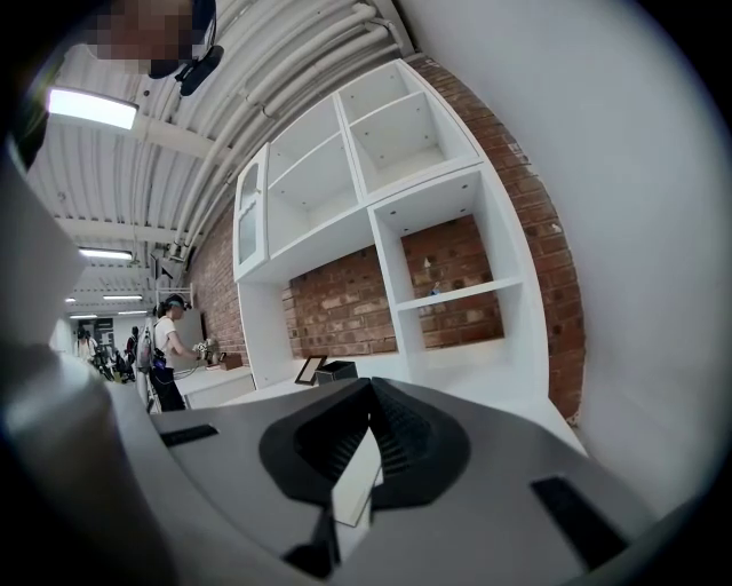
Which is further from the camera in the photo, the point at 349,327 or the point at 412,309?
the point at 349,327

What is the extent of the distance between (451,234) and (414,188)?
11.92 inches

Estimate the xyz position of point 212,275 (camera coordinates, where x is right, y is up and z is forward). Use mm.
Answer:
(-1922, 228, 1698)

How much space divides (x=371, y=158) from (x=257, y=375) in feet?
3.32

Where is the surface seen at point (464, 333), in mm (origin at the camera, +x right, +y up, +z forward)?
(340, -140, 554)

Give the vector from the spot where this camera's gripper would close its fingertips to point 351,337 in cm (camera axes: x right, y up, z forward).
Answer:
(-6.8, -14.4, 66.5)

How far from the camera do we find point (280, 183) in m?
0.58

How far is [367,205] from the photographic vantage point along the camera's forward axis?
1.278ft

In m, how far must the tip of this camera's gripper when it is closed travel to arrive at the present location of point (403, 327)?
0.28

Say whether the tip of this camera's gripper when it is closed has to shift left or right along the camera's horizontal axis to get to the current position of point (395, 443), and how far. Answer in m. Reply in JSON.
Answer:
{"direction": "right", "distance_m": 0.021}

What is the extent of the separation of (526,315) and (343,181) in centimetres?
77.4

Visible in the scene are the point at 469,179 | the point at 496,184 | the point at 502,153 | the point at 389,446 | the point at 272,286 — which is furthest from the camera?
the point at 272,286

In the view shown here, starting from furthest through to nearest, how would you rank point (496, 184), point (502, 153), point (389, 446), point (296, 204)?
1. point (296, 204)
2. point (502, 153)
3. point (496, 184)
4. point (389, 446)

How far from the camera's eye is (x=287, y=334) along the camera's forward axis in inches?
34.12

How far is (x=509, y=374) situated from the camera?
1.149ft

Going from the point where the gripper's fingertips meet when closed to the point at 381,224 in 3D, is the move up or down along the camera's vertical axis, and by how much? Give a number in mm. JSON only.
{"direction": "up", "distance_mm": 224}

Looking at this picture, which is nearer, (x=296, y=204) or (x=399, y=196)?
(x=399, y=196)

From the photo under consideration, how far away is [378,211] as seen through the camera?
392 mm

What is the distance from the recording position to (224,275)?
1474 millimetres

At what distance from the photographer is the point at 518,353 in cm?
32.8

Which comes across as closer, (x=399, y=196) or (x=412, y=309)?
(x=399, y=196)

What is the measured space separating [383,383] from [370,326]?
63.9 cm

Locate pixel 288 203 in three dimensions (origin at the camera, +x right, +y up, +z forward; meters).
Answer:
(-0.362, 0.413, 0.695)

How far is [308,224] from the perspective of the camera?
0.79 metres

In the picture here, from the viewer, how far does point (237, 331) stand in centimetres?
133.2

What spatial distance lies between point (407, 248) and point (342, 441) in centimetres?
64.5

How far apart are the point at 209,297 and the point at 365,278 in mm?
2248
